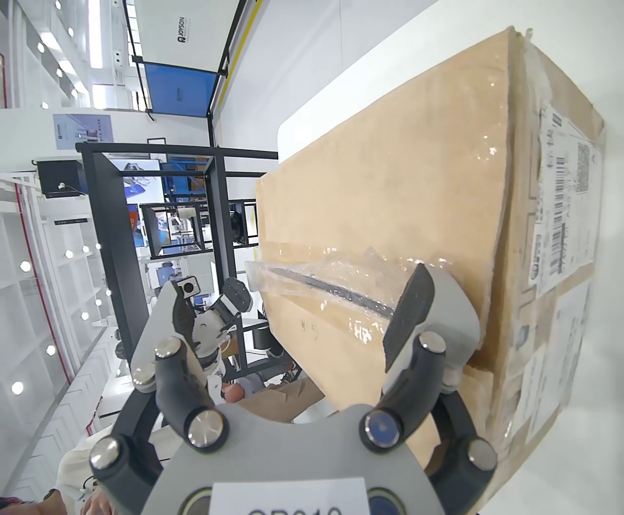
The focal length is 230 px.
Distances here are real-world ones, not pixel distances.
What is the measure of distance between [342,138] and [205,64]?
124.62 inches

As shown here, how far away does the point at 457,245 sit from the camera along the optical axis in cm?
9.0

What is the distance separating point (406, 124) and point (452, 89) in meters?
0.022

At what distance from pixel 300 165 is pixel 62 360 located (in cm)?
569.4

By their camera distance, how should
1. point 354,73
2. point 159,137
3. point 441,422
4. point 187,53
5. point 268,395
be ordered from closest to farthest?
point 441,422 < point 354,73 < point 268,395 < point 187,53 < point 159,137

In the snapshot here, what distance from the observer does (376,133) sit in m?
0.120

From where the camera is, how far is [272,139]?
5.841 ft

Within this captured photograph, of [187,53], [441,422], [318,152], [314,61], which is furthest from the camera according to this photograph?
[187,53]

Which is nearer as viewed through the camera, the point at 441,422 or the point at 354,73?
the point at 441,422

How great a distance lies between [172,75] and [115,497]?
346.7cm

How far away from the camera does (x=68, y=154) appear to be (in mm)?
2802

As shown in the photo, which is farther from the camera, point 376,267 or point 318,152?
point 318,152

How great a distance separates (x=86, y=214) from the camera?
3647mm

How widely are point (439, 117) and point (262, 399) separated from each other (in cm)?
101.3

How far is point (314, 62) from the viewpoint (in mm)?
1263

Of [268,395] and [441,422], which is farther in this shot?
[268,395]

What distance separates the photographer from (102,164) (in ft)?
2.098

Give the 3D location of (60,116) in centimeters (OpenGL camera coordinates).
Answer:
(-312.0, 181.4, -265.1)

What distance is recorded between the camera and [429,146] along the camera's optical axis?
9.5cm

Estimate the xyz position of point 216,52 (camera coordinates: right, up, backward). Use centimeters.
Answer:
(-94.0, 208.9, -223.0)

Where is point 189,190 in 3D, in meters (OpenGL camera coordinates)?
(-1.523, 0.876, -2.954)

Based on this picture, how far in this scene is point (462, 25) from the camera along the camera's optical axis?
209 mm

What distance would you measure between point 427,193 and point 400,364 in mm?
69
